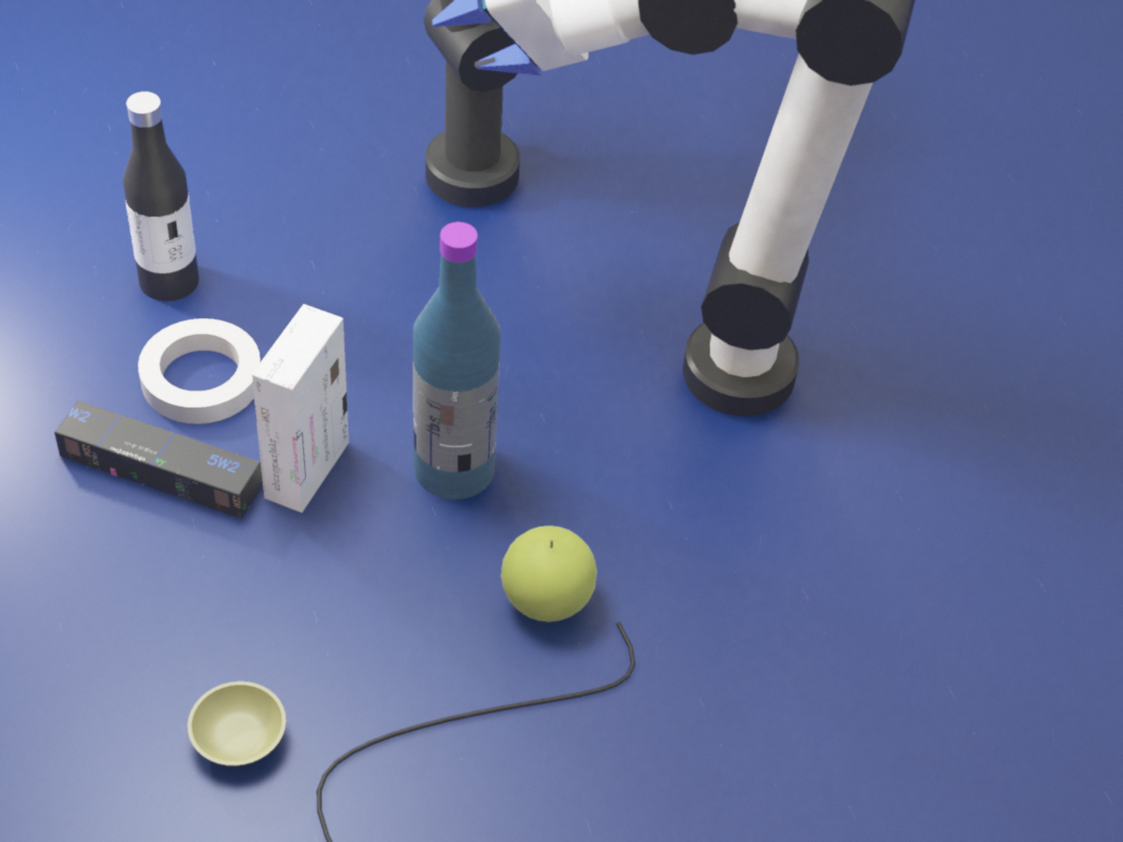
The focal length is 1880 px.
1. What's the distance to the spot at pixel <446, 123> from the camera position, in m? Tell me briefly.
It's roughly 1.96 meters from the lens.
2. Please tell me the depth of the spot at pixel <760, 178> as seen from the camera. Use m. Tell me briefly.
1.65 meters from the camera.
3. Please verify whether the lens is less than 4.2 meters from the spot at pixel <211, 422>.
Yes.
4. What depth would a depth sensor at the camera report for the box located at <159, 458>, in m? Tell me briefly.
I'd say 1.71 meters.
5. Judging from the image, how far is the spot at pixel <456, 183> from the box located at <159, 458>, in m? Tell me briefly.
roughly 0.47 meters
6. Quick sanity check: the spot at pixel <517, 89> more than 1.1 meters out from the camera?
Yes.
7. How far would I have to move to get from the spot at pixel <517, 89> to the spot at pixel <236, 758> in a straight line, in m? Tell me briefly.
Looks like 0.91 meters.
